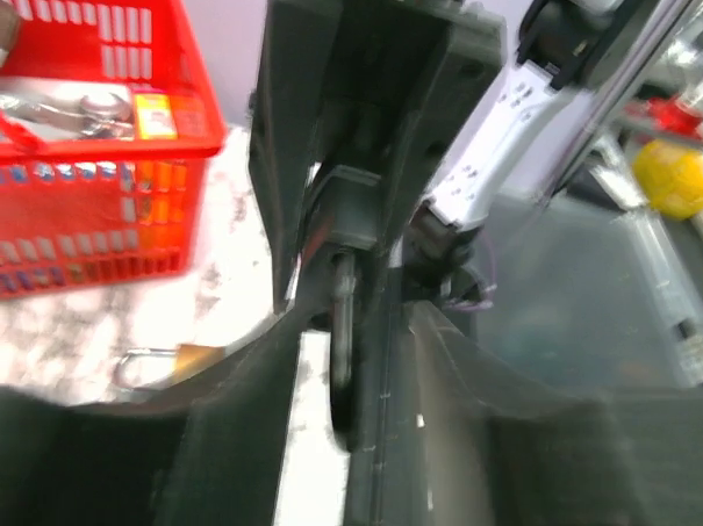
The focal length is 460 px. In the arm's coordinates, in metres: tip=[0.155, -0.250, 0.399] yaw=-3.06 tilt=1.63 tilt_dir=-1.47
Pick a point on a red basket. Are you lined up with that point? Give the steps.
Red basket: at (97, 213)
Where the gripper would land if it went straight down: (355, 311)
Error right in the picture ≈ -0.214 m
Error up in the picture ≈ 0.239 m
Picture right, in the arm's axes = (cos(yaw), sin(yaw)) = (cos(-3.06), sin(-3.06)) = (-0.997, -0.082)
Picture up, in the arm's axes = (-sin(yaw), cos(yaw)) = (0.082, -0.997)
Move = error right · picture right + error up · picture up = -0.214 · (-0.997, -0.082) + 0.239 · (0.082, -0.997) = (0.233, -0.221) m
Target = tip + move = (0.155, -0.250) + (0.233, -0.221) = (0.388, -0.471) m
Length of the move = √(0.233² + (-0.221)²) = 0.321 m
Lined up (within 0.02 m)? 0.321 ≥ 0.02, so no
